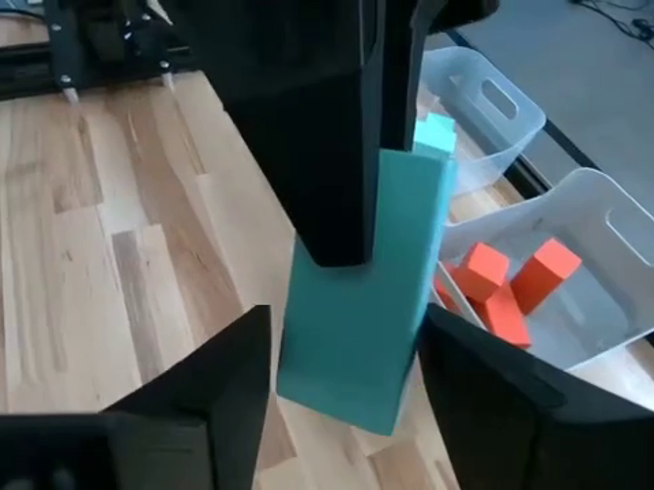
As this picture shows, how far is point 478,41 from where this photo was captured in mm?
2493

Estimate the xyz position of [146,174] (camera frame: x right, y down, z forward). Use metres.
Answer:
(-0.183, -0.071, 0.437)

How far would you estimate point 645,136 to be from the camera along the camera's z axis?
2145mm

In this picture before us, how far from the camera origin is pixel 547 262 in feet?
1.171

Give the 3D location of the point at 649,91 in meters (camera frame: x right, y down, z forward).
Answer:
(1.704, -0.813, 2.399)

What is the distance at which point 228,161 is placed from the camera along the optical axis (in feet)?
1.524

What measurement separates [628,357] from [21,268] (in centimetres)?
52.5

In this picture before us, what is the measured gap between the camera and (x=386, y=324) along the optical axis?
95 millimetres

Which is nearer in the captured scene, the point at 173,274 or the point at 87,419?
the point at 87,419

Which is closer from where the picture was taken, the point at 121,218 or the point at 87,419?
the point at 87,419

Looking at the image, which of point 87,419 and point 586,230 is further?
point 586,230

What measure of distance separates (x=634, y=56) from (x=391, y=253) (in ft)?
10.727

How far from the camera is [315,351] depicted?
0.099 meters

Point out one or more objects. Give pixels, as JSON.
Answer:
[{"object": "clear bin", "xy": [626, 237]}]

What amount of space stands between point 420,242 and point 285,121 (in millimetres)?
37

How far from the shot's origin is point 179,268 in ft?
1.245

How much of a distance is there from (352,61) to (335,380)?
0.218 ft

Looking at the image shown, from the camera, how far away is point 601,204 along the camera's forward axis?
401mm
